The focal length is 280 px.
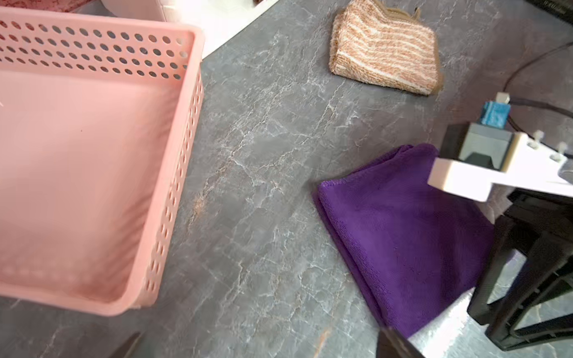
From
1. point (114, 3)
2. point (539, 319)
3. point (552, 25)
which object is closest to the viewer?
point (539, 319)

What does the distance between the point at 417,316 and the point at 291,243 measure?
129 millimetres

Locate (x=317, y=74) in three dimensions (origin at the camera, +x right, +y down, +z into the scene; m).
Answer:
(0.040, -0.130, 0.377)

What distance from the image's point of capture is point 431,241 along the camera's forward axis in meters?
0.292

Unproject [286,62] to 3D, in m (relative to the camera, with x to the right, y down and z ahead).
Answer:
(-0.001, -0.148, 0.382)

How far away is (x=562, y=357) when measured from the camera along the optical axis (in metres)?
0.262

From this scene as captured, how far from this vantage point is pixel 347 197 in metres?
0.297

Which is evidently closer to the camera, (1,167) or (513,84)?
(1,167)

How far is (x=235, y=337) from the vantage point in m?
0.240

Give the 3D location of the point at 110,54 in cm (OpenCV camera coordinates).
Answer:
(-19.9, -13.2, 30.2)

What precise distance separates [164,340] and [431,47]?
1.487 feet

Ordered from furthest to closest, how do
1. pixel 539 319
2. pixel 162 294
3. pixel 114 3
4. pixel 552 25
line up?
1. pixel 552 25
2. pixel 114 3
3. pixel 539 319
4. pixel 162 294

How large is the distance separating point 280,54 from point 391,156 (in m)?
0.195

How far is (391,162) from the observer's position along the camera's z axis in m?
0.311

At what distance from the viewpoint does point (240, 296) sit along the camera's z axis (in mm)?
254

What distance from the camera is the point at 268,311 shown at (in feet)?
0.825

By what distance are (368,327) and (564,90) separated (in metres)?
0.406

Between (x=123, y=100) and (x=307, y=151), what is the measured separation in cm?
23.2

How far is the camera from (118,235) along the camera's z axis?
0.863 ft

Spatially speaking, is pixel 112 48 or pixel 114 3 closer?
pixel 112 48

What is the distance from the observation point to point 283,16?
41.9 centimetres

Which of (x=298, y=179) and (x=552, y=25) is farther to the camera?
(x=552, y=25)

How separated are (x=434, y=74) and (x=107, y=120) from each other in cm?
40.2
